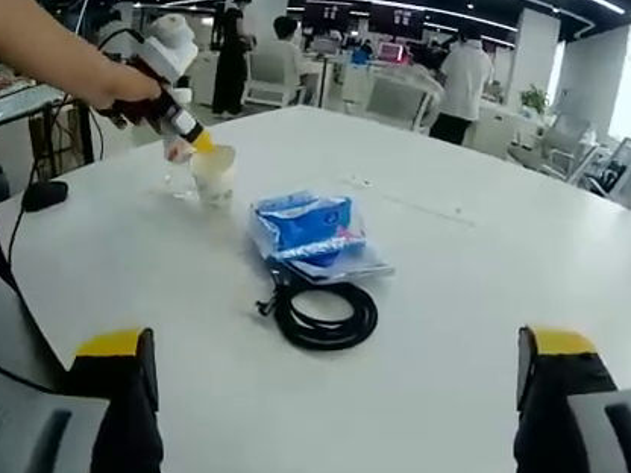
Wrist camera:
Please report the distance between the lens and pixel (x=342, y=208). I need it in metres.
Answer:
Approximately 0.40 m
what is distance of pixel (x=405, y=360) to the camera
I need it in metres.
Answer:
Approximately 0.29 m
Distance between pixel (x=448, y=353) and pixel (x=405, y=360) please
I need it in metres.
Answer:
Approximately 0.05 m
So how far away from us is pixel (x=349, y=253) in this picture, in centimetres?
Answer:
Approximately 39 cm
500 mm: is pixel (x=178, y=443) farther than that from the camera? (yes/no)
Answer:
No
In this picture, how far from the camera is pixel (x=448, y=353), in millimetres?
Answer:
Approximately 289 mm
